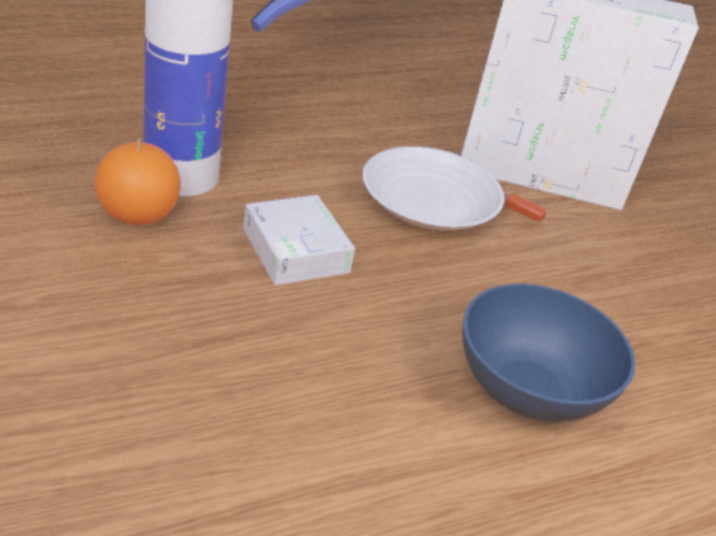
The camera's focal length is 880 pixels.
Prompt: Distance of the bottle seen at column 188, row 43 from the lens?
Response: 0.741 m.

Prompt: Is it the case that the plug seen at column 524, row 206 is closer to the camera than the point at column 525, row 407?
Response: No.

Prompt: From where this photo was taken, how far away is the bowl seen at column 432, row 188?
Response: 0.915 m.

